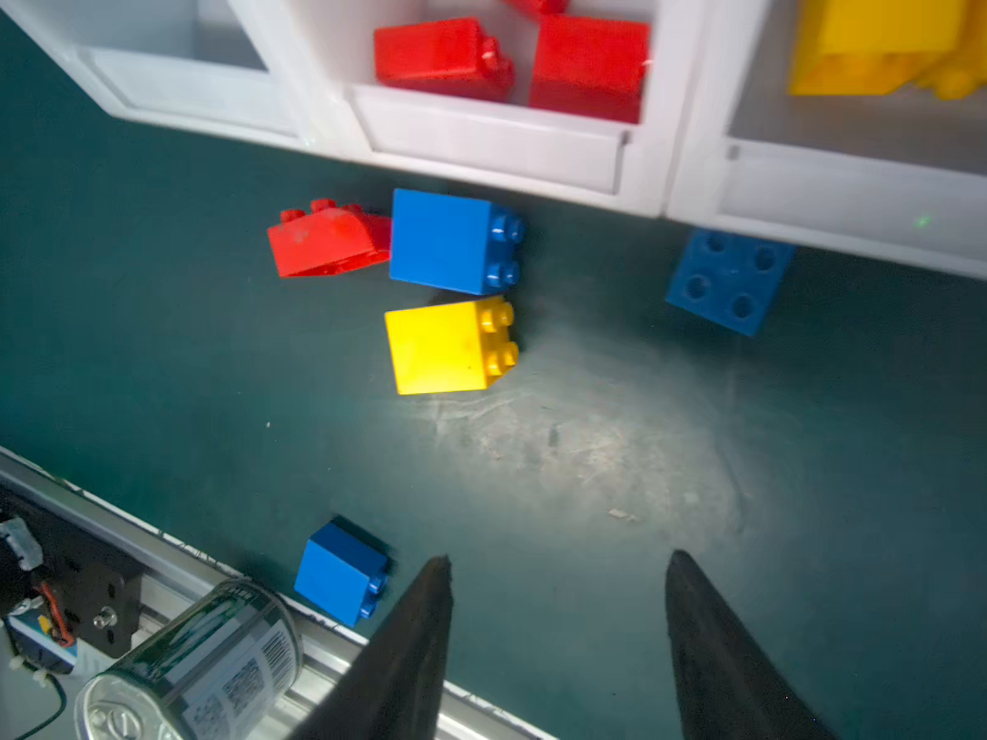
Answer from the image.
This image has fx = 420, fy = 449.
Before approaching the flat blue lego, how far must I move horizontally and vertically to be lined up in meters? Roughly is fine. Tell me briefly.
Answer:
Correction is 0.07 m to the right and 0.04 m up.
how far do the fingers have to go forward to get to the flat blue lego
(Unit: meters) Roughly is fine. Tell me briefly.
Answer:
Still 0.08 m.
